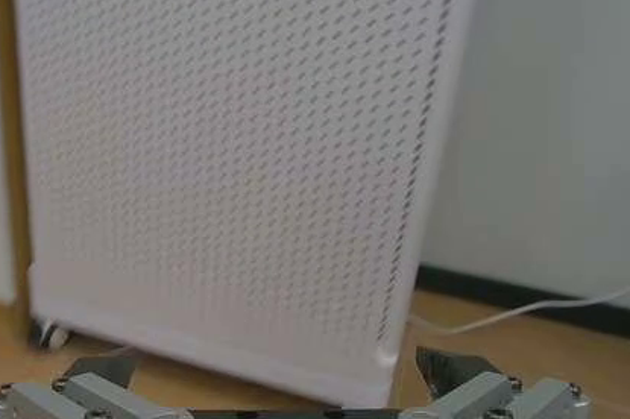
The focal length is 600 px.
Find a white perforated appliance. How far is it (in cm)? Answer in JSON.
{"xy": [242, 18], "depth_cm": 62.2}
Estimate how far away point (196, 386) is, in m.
0.859
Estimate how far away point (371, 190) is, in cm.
64.5
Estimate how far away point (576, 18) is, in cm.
88.9
